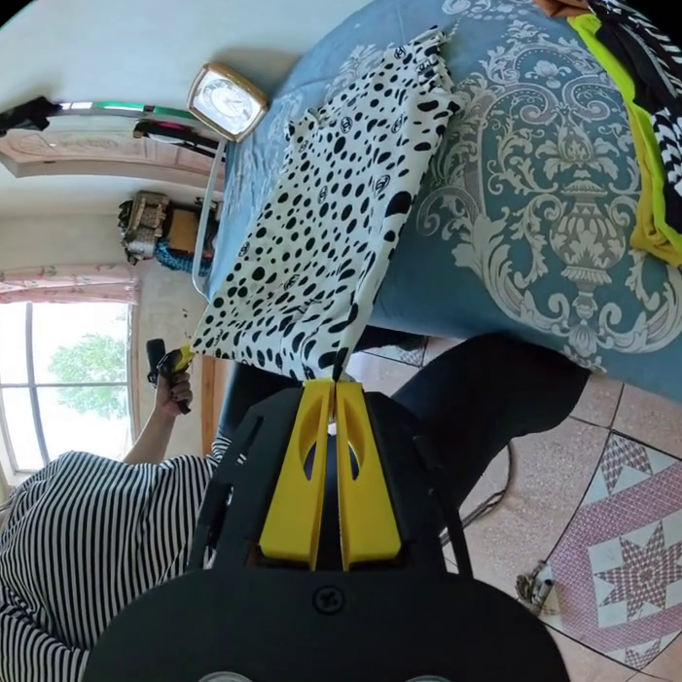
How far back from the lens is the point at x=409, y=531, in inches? I'd say 2.2 inches.
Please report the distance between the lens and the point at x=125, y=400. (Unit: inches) Maybe 152.0 inches.
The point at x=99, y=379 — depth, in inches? I'd say 139.3 inches.
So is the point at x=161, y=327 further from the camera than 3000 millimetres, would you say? yes
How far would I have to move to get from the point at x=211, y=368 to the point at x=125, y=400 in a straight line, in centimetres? Approximately 178.7 centimetres.
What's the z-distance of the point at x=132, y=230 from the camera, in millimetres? Roughly 2601 millimetres.
